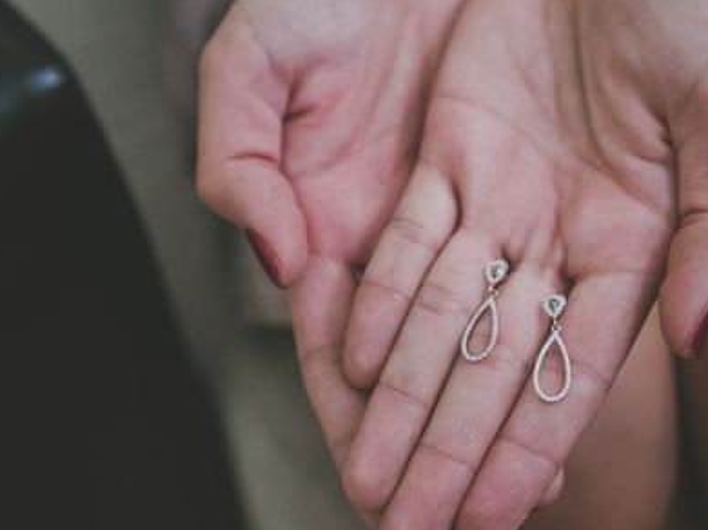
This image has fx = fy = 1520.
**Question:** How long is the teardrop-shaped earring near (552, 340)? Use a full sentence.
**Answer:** At its longest, the teardrop-shaped earring near (552, 340) measures roughly 26 millimeters.

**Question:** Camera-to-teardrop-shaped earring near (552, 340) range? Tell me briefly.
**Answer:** The depth of the teardrop-shaped earring near (552, 340) is 369 millimeters.

